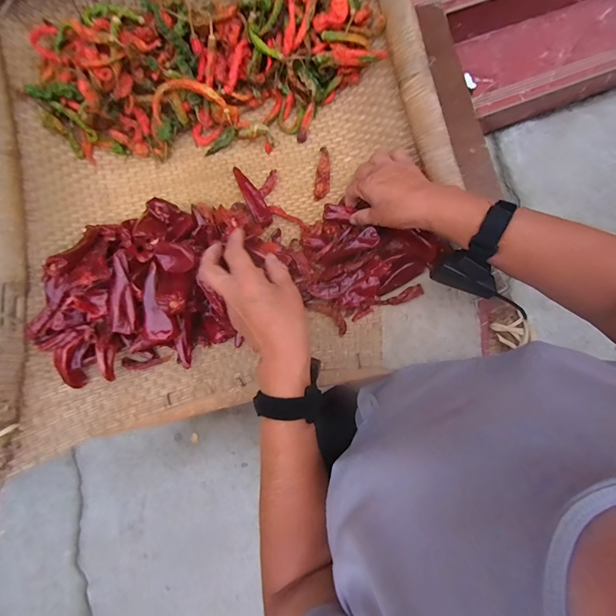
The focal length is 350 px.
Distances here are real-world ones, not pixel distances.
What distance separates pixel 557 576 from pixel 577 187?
1.705 m

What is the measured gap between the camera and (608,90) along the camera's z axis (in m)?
1.474

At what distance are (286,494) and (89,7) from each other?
65.0cm

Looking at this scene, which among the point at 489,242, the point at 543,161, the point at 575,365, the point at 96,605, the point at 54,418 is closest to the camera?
the point at 575,365

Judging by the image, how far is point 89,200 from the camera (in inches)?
20.27

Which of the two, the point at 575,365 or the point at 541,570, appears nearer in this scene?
the point at 541,570

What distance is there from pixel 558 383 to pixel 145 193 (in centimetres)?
55.4

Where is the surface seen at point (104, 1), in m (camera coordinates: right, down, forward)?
(-0.281, -0.423, 0.488)

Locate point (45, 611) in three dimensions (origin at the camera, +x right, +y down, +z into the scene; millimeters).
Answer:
(-747, 863, 1006)

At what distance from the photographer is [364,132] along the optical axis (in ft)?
1.759

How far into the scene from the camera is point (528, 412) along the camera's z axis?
21.9cm

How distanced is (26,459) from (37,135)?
0.416m

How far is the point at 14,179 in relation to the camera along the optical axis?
1.482 ft

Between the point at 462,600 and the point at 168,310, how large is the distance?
36.6 cm

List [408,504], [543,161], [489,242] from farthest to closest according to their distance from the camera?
[543,161] → [489,242] → [408,504]

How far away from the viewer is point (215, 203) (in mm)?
531

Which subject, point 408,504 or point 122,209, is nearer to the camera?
point 408,504

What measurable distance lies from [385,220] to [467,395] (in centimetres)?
23.5

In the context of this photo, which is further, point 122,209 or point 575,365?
point 122,209

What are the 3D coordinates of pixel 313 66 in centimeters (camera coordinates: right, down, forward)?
(0.9, -35.1, 51.4)

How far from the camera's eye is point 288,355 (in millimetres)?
331

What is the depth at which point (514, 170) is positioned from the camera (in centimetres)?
144.0

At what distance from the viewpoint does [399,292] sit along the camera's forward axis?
484mm
